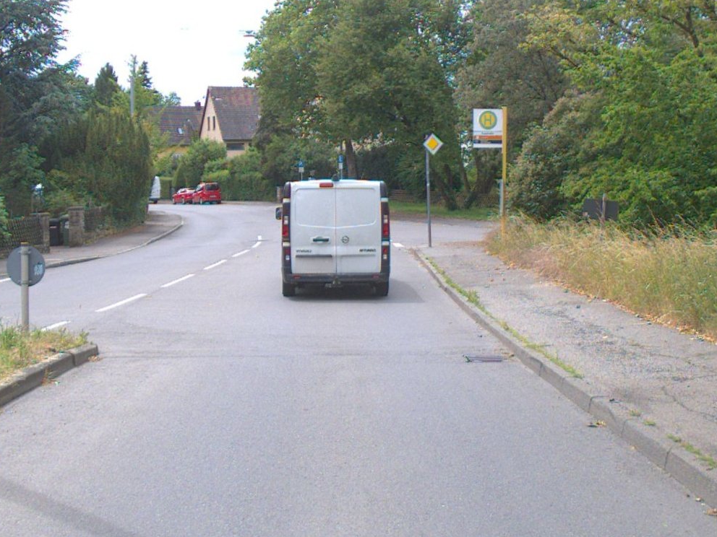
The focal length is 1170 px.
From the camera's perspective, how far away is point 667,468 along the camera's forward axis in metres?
6.88

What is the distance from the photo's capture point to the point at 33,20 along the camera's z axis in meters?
46.1

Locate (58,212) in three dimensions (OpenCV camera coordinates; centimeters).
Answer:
(-1125, -201, 4352)

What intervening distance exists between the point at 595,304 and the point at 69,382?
8171 millimetres

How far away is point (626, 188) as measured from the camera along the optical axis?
2118 cm

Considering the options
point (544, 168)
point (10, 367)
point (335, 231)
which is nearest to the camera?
point (10, 367)

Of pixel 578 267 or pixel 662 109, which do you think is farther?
pixel 662 109

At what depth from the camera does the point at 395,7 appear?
185ft

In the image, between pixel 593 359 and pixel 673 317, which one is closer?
pixel 593 359

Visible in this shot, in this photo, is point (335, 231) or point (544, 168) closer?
point (335, 231)

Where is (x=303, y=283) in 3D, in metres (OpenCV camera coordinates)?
(-0.90, 0.23, 19.22)

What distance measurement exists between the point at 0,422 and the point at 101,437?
3.10ft

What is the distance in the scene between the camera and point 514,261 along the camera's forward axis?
81.8 feet

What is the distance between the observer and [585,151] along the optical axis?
27.2 m

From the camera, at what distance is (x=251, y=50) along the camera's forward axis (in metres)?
74.3

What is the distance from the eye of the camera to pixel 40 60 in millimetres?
45353

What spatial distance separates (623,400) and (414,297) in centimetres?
1070

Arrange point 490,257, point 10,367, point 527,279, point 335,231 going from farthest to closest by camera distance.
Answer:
1. point 490,257
2. point 527,279
3. point 335,231
4. point 10,367

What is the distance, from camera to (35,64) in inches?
1764

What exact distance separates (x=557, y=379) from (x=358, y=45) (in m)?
48.9

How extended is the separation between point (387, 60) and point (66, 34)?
52.2ft

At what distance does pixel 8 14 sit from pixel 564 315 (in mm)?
33048

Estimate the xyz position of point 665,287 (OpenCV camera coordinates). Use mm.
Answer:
(3674, 217, 14050)
